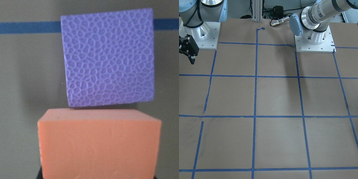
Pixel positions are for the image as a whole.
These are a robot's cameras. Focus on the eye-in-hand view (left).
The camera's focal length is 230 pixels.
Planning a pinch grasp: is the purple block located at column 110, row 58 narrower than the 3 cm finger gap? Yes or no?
No.
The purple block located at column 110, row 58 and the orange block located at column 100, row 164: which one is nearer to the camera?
orange block
